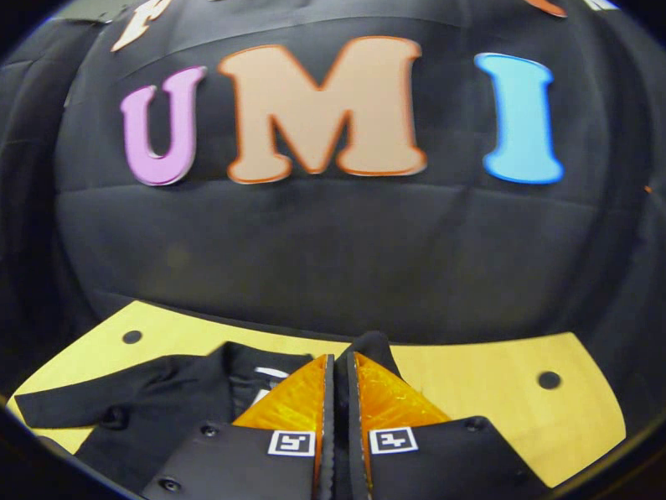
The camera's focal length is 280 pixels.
A string stretched from the surface at [337, 263] to the surface at [121, 321] would measure 52.6 centimeters.
A string stretched from the surface at [157, 180] to the surface at [389, 210] would measure 49.8 centimeters.
A string stretched from the surface at [234, 57] to the surface at [403, 54] would measure 30.9 centimeters.
The photo places the surface at [157, 180] at a depth of 50.8 centimeters.
From the lens, the surface at [389, 210] is about 44.3 centimeters away.
Seen from the camera, the surface at [234, 57] lies further off than the surface at [307, 459] by about 33.2 centimeters.
Relative to the camera, the surface at [121, 321] sits at a depth of 48.2 centimeters.
